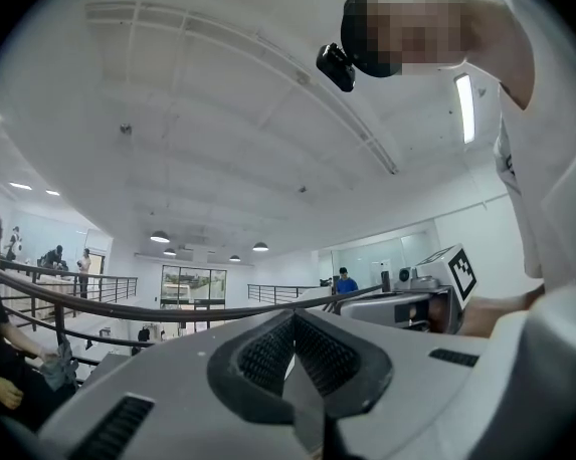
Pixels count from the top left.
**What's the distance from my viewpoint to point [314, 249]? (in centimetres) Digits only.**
437.1

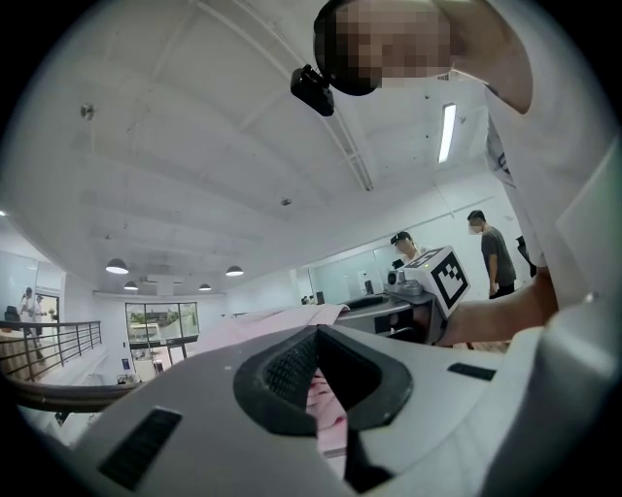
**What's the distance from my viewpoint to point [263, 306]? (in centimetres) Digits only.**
466.6

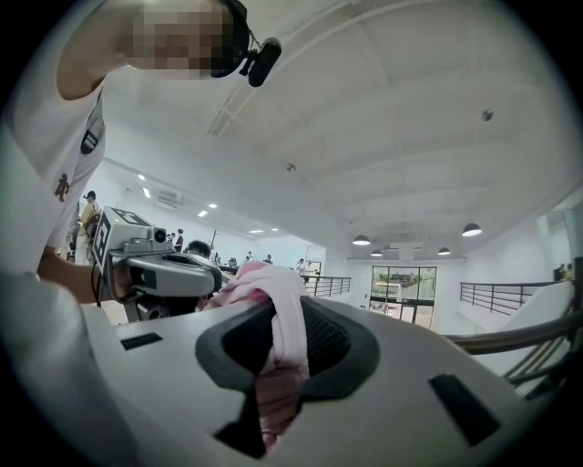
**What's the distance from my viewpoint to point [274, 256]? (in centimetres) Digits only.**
587.6

